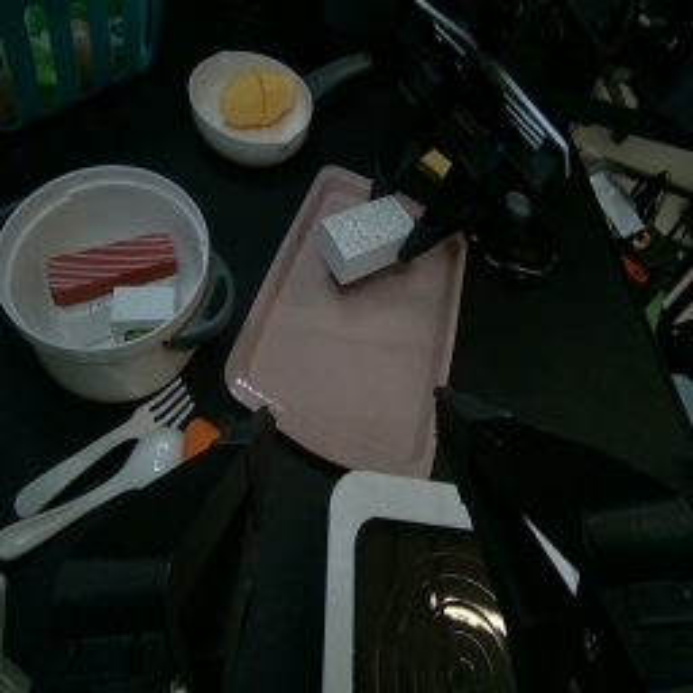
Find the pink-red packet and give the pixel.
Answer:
(109, 266)
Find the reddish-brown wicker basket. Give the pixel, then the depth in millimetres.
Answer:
I can't find the reddish-brown wicker basket in this picture.
